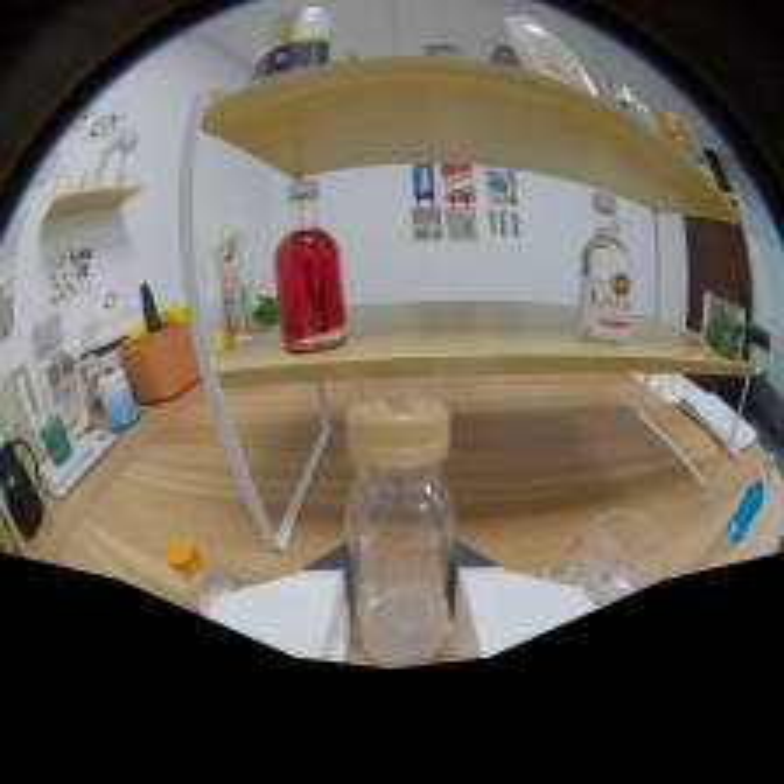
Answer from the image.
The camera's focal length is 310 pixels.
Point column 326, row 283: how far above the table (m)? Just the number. 0.197
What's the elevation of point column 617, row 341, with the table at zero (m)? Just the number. 0.164
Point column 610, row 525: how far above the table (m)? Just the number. 0.070
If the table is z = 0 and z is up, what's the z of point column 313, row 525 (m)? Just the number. 0.000
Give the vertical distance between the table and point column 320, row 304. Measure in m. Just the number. 0.186
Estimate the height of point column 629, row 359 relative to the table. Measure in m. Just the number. 0.158
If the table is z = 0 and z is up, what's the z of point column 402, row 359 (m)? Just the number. 0.159
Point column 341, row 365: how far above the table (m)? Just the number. 0.157
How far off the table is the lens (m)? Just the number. 0.204
